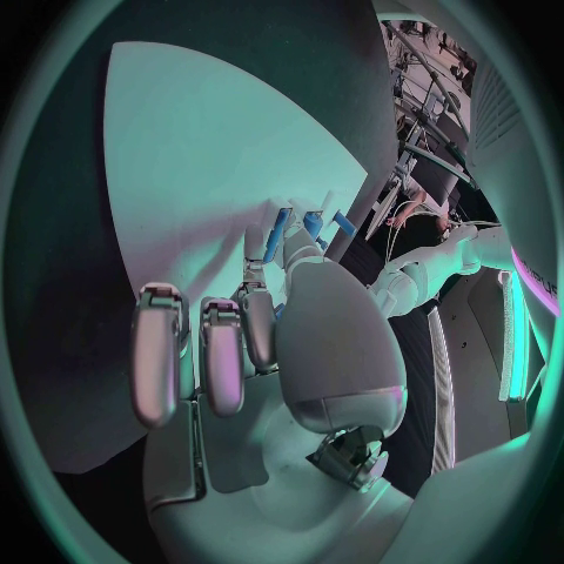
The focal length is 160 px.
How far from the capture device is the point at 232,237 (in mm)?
127

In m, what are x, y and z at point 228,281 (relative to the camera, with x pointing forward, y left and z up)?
(0.159, 0.051, 0.000)

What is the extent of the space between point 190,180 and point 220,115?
33mm

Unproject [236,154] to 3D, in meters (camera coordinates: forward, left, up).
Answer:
(0.084, 0.026, 0.063)

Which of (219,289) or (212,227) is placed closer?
(212,227)

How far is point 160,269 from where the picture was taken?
0.089 meters

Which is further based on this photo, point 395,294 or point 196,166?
point 395,294

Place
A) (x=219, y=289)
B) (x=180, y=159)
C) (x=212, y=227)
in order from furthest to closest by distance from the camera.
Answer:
(x=219, y=289) → (x=212, y=227) → (x=180, y=159)

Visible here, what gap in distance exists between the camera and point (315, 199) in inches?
7.36

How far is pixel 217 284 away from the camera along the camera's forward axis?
0.149 meters

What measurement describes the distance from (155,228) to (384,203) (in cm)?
173.4

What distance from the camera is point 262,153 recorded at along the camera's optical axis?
0.097m

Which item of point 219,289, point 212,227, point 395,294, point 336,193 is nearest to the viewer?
point 212,227

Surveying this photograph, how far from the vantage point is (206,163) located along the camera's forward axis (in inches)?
2.93

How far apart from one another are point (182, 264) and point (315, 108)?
0.146m

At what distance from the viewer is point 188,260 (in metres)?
0.105

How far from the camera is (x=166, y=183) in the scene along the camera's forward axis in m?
0.064

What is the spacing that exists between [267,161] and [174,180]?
0.066 meters

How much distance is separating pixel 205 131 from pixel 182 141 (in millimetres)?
13

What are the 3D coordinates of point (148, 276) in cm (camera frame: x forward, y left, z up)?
(8.4, 8.5, 0.2)

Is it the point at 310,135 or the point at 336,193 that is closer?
the point at 310,135

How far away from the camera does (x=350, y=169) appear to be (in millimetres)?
211

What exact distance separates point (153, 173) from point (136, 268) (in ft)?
0.156
